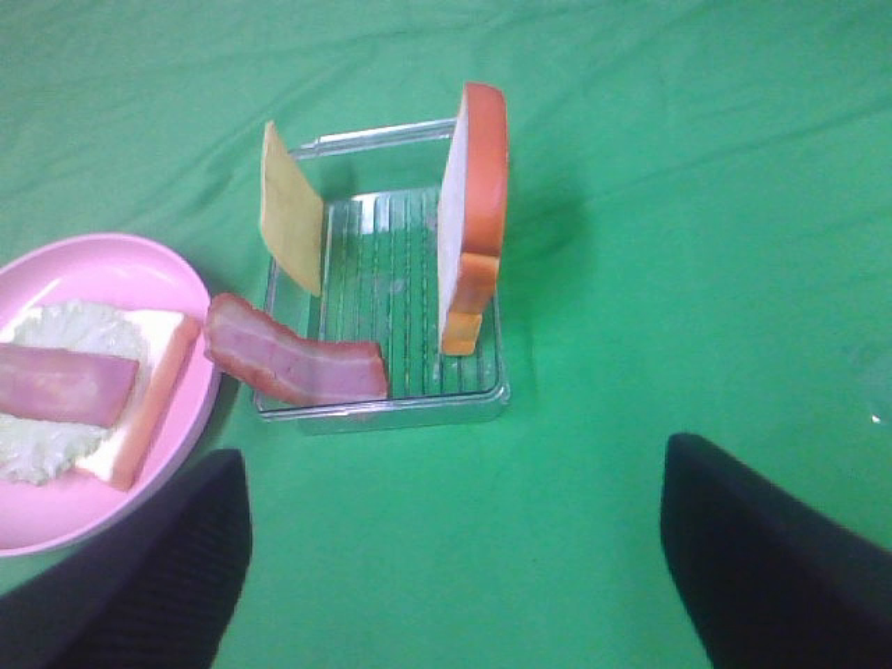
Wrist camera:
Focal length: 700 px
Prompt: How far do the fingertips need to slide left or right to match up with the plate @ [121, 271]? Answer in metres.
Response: left: 0.212 m

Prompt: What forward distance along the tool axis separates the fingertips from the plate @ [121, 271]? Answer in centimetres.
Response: around 35.6 cm

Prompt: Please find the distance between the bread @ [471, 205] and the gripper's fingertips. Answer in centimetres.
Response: around 20.9 cm

